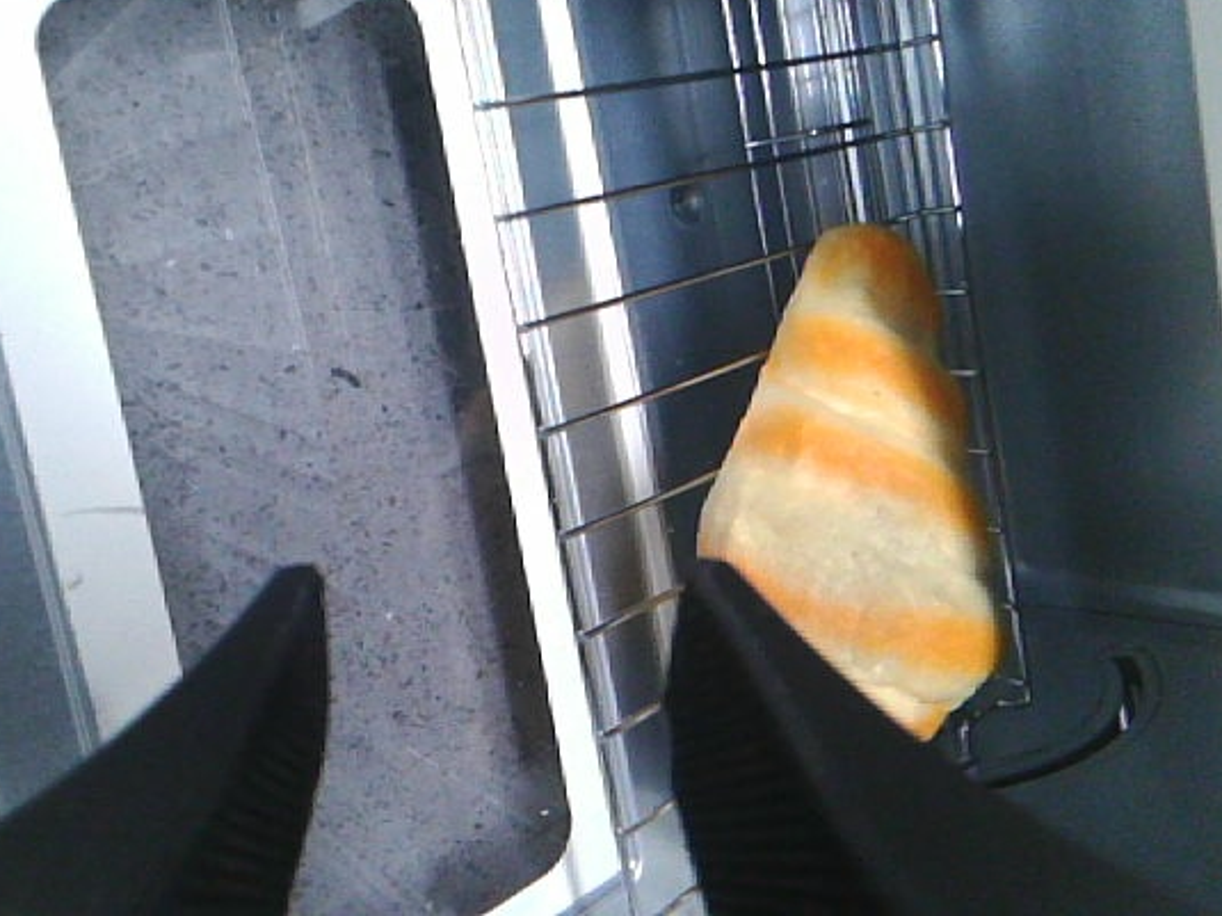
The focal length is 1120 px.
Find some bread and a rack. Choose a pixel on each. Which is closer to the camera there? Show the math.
Bread: pixel (843, 505), depth ≈ 24.6 cm
Rack: pixel (773, 46), depth ≈ 37.3 cm
Depths: 24.6 < 37.3
Closer to the camera: bread
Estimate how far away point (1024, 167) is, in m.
0.430
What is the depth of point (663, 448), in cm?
32.8
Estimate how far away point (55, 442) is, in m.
0.221
